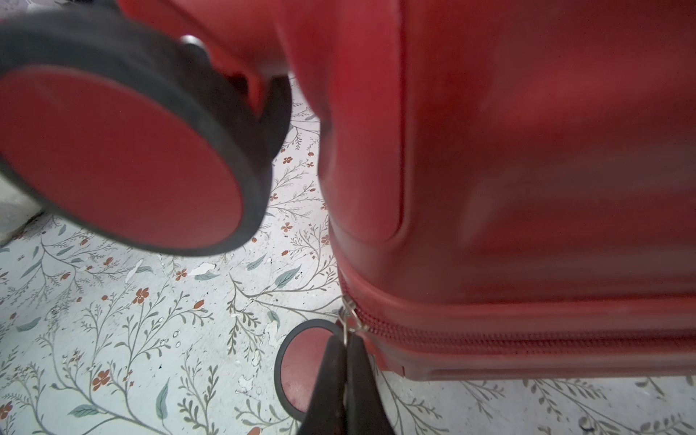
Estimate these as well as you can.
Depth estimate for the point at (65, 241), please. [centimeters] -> 37.0 cm
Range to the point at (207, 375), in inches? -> 8.4 in
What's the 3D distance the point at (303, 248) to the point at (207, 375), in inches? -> 5.4 in
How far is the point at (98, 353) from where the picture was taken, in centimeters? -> 24.5 cm
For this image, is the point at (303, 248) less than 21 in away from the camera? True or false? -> true
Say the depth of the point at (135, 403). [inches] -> 8.3 in
